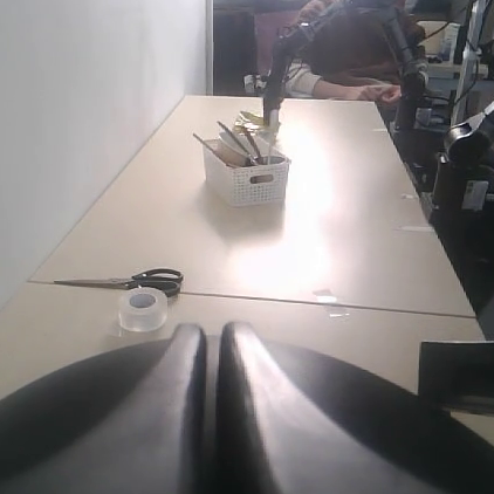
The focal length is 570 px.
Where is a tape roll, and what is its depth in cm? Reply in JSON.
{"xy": [143, 307], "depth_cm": 77.4}
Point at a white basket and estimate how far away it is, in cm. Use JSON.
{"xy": [258, 184], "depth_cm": 104.5}
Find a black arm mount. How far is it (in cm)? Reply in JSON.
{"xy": [468, 143], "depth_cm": 90.3}
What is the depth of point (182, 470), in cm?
6.3
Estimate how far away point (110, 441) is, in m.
0.070
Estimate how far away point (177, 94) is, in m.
1.608
